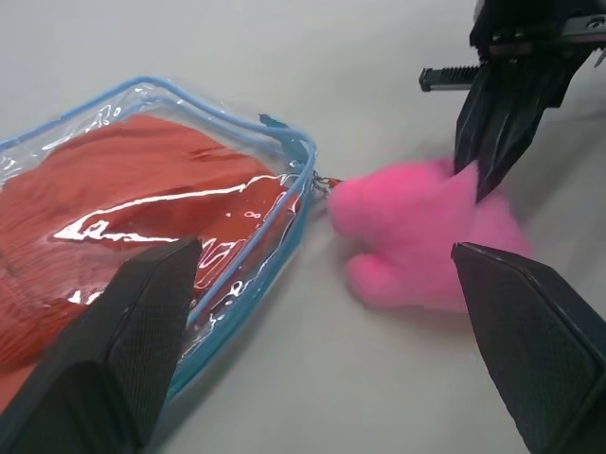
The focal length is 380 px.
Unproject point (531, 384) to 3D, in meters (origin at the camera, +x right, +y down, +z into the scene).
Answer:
(0.043, 0.030, 0.070)

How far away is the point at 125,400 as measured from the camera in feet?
0.198

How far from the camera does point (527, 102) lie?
175 millimetres

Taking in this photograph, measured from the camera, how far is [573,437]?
6.1cm

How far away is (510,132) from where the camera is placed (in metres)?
0.174

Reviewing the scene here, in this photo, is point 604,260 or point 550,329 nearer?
point 550,329

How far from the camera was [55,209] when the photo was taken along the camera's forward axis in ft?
0.655

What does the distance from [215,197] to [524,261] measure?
15.8 centimetres

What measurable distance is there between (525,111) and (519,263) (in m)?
0.130

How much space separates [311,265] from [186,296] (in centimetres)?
13.6

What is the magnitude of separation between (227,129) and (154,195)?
10.4 centimetres

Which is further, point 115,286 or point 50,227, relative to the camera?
point 50,227

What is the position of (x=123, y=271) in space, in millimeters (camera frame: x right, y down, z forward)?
(-35, 9, 73)

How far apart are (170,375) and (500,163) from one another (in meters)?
0.164

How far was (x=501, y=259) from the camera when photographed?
3.21 inches

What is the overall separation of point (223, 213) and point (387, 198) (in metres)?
0.087

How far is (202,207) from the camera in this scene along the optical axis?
7.89 inches

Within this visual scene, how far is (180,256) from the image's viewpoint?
0.085 metres

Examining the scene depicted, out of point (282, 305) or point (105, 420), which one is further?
point (282, 305)

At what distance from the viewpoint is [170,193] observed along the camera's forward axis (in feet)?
0.655

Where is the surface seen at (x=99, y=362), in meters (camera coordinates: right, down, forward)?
(-0.030, 0.020, 0.055)
